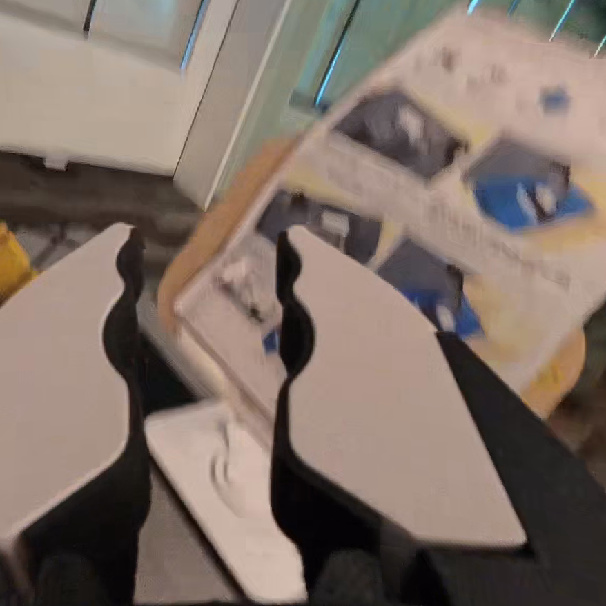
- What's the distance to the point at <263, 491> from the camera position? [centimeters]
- approx. 59.7 centimeters
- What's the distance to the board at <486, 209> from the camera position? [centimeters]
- approx. 45.8 centimeters
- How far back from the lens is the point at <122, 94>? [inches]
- approx. 125.1 inches
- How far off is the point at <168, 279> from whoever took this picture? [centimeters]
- approx. 57.0 centimeters
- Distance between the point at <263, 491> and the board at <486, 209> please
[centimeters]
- approx. 35.5 centimeters
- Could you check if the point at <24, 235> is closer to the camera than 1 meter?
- yes
